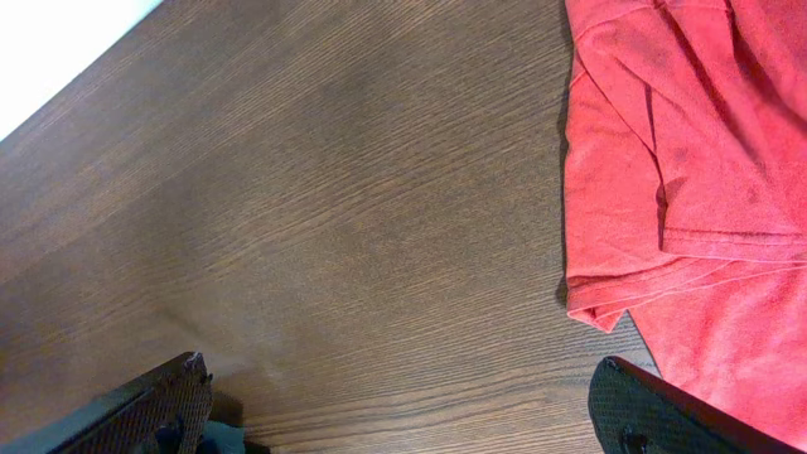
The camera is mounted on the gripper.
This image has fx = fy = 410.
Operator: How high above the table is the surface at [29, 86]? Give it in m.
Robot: Around 0.021 m.
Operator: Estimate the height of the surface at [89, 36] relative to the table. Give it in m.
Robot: Around 0.017 m.
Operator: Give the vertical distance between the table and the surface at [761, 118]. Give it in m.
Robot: Around 0.000 m.
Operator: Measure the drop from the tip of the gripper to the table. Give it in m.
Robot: Around 0.198 m.
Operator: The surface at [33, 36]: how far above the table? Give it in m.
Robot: Around 0.051 m.
